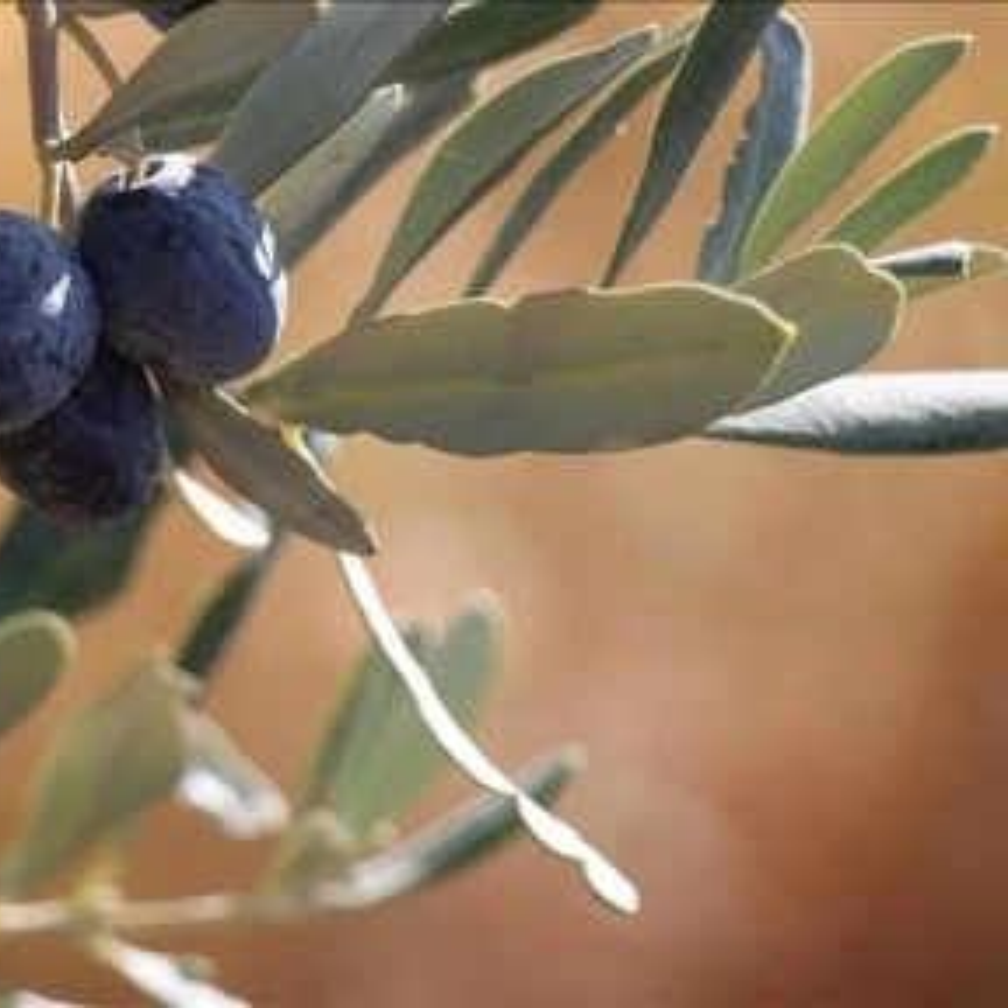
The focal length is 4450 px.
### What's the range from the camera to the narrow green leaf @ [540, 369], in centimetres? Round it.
37

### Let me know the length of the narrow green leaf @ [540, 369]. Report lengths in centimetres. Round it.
5

